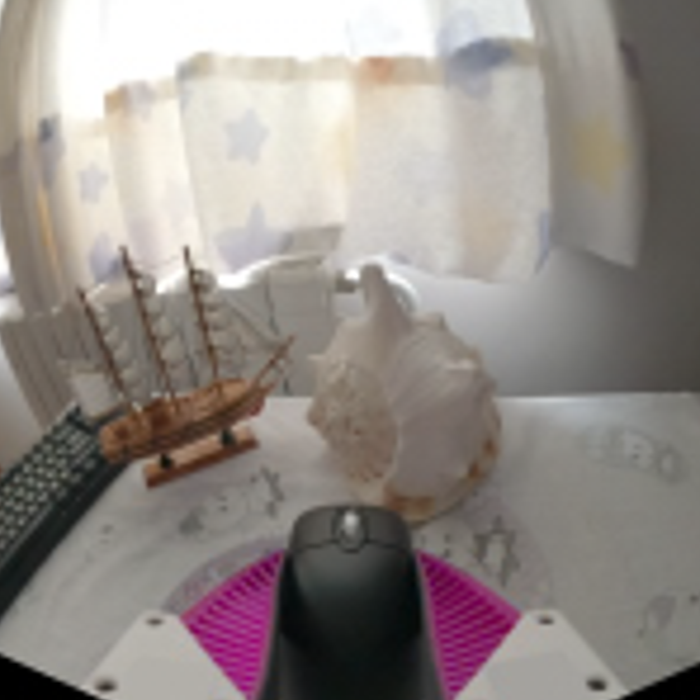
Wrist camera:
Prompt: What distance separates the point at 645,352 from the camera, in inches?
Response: 25.5 inches

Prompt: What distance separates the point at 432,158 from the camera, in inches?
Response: 19.4 inches

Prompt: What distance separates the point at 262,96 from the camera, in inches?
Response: 20.7 inches

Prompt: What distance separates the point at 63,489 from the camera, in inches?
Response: 13.1 inches

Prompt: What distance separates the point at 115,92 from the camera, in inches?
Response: 18.4 inches

